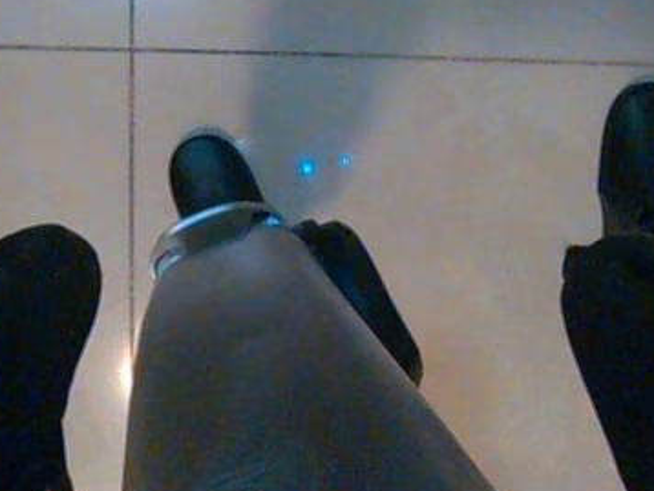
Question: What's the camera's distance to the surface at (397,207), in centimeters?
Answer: 62.9

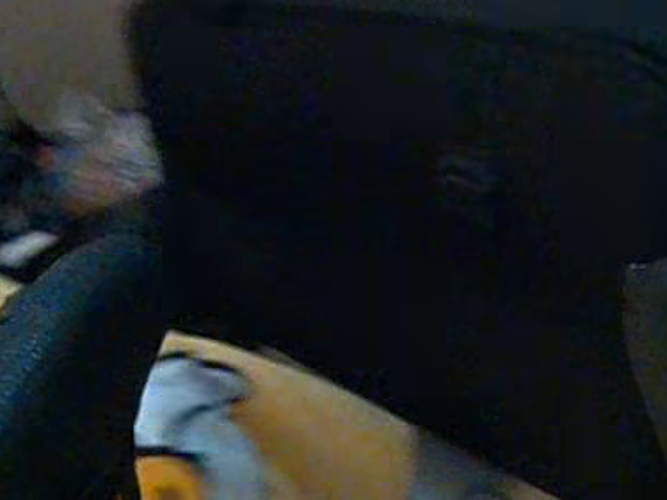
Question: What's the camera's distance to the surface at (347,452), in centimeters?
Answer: 50.1

